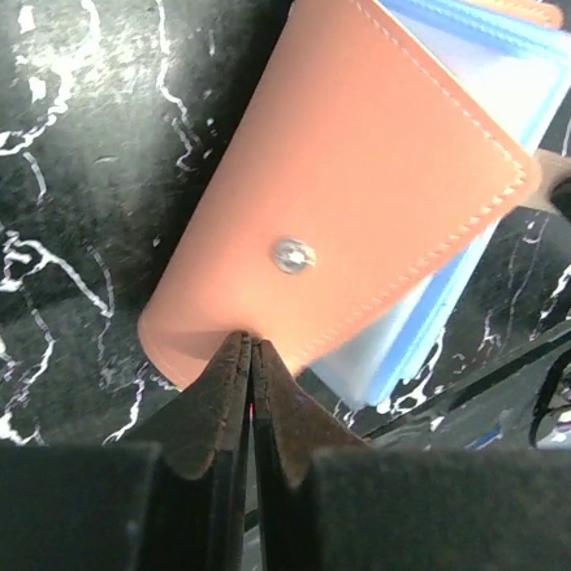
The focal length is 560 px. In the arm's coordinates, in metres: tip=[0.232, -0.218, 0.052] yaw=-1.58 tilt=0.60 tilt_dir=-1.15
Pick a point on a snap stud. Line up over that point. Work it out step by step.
Snap stud: pixel (293, 256)
Where the gripper would land: (183, 274)
Offset right in the image ≈ 0.012 m
Offset up in the image ≈ 0.026 m
Image right, in the arm's axes = (cos(yaw), sin(yaw)) = (cos(-1.58), sin(-1.58)) = (-0.009, -1.000)
Image up, in the arm's axes = (-sin(yaw), cos(yaw)) = (1.000, -0.009)
Move = offset right × image right + offset up × image up = 0.012 × (-0.009, -1.000) + 0.026 × (1.000, -0.009) = (0.026, -0.012) m
New position = tip + move = (0.232, -0.218) + (0.026, -0.012) = (0.258, -0.230) m
Length of the move = √(0.026² + (-0.012)²) = 0.029 m
Already lined up (within 0.02 m)? 0.029 ≥ 0.02, so no
